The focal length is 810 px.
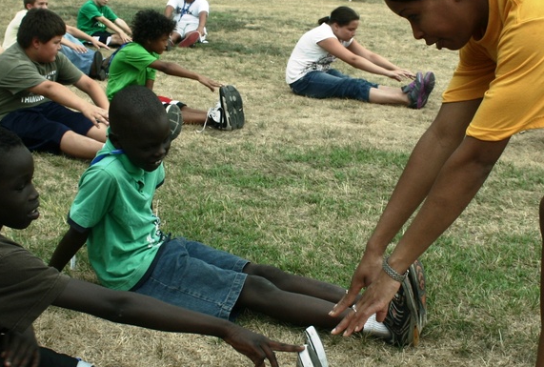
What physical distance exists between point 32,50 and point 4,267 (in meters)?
3.67

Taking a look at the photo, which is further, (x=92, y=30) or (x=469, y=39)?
(x=92, y=30)

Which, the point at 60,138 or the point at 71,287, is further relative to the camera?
the point at 60,138

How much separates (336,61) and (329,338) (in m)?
7.51

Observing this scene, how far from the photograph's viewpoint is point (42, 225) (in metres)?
4.44

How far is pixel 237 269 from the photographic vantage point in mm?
3609

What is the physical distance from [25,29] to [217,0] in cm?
1150

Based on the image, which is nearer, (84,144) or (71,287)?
(71,287)

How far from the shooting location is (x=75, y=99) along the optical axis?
5.81 m

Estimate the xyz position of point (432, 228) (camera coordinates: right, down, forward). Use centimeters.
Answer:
(44, 12, 219)

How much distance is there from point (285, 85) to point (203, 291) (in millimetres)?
5574

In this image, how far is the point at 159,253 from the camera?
3520 mm

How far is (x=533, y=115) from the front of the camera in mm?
1987

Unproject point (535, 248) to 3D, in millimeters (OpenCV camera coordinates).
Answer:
(1451, 357, 4341)

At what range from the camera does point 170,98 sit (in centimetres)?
753

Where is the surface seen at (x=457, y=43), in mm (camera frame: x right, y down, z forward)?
(524, -396, 2237)

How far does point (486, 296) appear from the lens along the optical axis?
3.69 meters

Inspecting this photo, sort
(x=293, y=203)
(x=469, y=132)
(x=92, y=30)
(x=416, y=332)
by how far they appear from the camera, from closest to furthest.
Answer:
(x=469, y=132) < (x=416, y=332) < (x=293, y=203) < (x=92, y=30)

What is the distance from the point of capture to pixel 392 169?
19.0ft

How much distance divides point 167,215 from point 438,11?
2.74 meters

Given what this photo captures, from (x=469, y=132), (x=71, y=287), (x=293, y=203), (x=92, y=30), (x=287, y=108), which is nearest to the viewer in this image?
(x=469, y=132)

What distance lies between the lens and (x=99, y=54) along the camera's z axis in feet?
29.7

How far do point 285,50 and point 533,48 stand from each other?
9207mm
